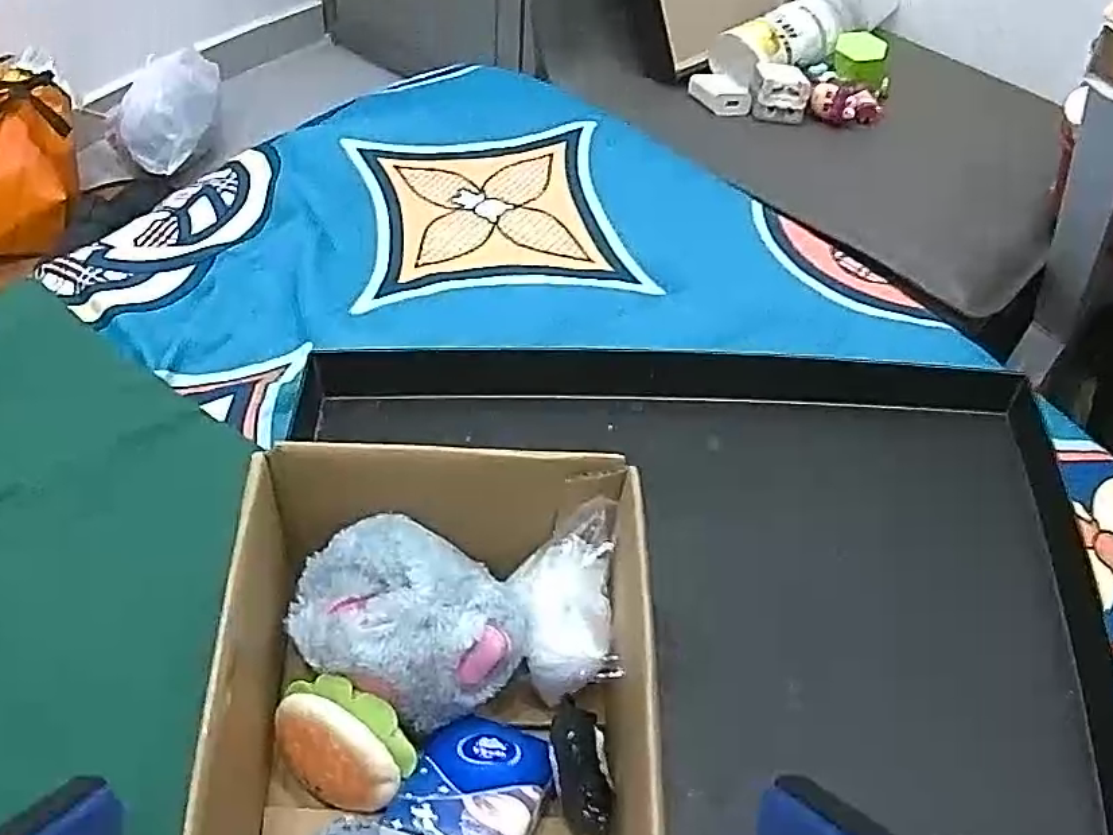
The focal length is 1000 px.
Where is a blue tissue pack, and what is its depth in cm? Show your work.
Pixel: (460, 816)
Edges: (409, 776), (531, 824)
Apparent size = √((531 − 409)² + (824 − 776)²) = 131 px
Real size ≈ 5.2 cm
Depth = focal length × real size / apparent size = 1000 × 5.2 / 131 = 39.7 cm
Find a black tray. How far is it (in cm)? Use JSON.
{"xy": [872, 586], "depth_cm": 47.9}
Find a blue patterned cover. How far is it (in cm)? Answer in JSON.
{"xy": [454, 209], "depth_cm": 66.3}
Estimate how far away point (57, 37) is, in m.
1.384
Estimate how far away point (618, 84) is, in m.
0.827
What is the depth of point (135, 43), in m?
1.493
